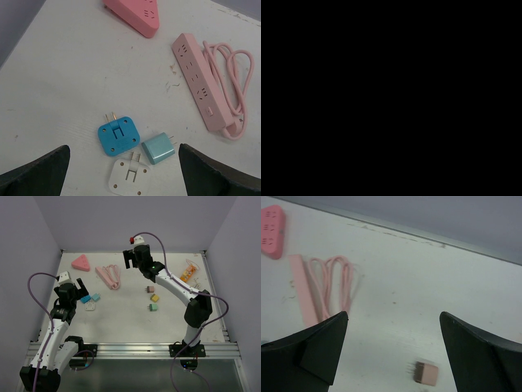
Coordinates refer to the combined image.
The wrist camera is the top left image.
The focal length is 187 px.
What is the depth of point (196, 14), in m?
0.443
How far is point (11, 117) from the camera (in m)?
0.311
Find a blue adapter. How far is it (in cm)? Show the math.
Pixel: (118, 136)
Edges: (101, 144), (136, 128)
Size in pixels = √((136 − 101)² + (144 − 128)²) = 38 px
True size ≈ 6.4 cm
Distance = focal length × true size / size in pixels = 187 × 6.4 / 38 = 31.5 cm
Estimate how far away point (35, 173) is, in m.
0.094
